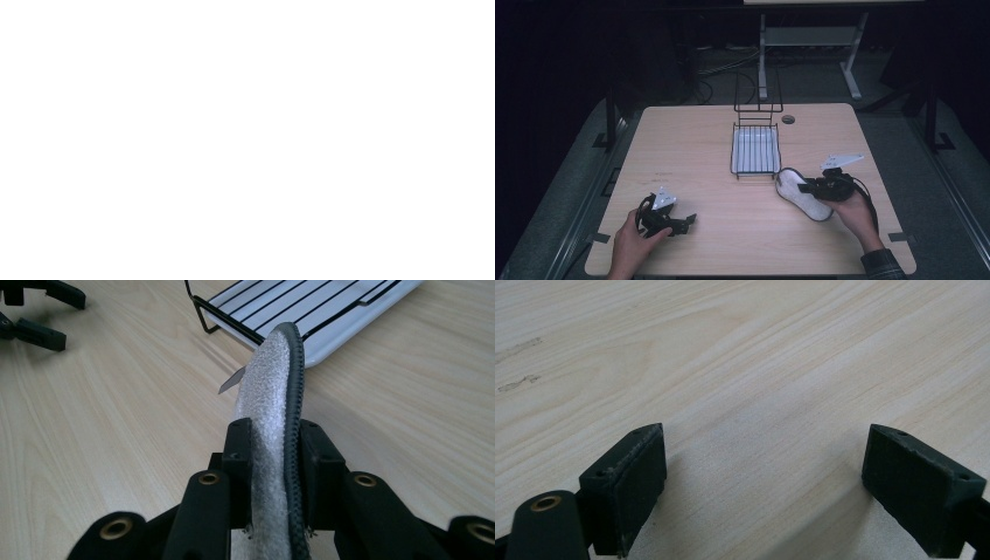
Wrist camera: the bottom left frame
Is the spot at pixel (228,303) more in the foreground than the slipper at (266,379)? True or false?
false
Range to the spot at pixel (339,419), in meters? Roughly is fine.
0.18 m
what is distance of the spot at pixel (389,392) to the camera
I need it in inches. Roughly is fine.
7 in
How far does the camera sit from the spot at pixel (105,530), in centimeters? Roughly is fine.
6 cm
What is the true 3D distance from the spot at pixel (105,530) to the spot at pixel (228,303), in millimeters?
233 mm
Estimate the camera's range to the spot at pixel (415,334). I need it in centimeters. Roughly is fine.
22 cm
